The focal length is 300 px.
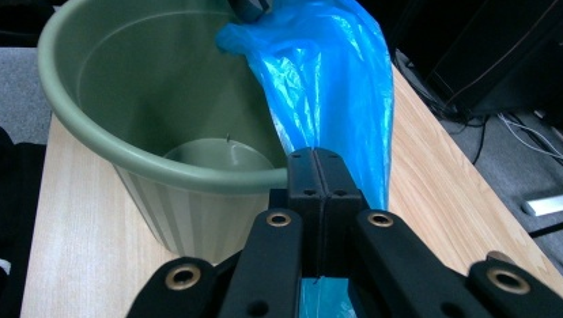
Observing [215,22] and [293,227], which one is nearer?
[293,227]

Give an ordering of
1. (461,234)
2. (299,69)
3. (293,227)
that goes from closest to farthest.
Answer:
1. (293,227)
2. (299,69)
3. (461,234)

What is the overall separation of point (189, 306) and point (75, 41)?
0.209 meters

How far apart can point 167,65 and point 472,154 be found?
163.1 cm

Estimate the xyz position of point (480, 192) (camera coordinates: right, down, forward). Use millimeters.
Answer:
(311, 52, 457)

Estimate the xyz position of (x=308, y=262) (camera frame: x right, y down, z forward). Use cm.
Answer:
(0.7, 2.9, 8.1)

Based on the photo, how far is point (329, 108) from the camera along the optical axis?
0.488ft

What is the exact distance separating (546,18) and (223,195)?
4.984 ft

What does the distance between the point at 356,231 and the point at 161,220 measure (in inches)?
7.17

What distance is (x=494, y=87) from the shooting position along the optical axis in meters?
1.392

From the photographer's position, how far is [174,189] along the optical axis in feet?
0.522

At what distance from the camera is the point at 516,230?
42.5 cm

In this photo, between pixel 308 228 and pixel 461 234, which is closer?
pixel 308 228

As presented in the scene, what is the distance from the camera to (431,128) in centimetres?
52.7

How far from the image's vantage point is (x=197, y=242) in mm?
237

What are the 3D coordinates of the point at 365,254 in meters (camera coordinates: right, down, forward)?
(0.019, 0.022, 0.066)

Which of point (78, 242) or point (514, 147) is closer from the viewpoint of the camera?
point (78, 242)

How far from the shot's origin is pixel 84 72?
19.9 centimetres

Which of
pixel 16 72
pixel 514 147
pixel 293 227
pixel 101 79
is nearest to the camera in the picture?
pixel 293 227

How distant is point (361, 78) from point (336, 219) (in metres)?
0.099

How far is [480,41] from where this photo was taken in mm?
1279

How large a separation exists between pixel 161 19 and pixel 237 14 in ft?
0.251

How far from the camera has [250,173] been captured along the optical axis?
0.144m
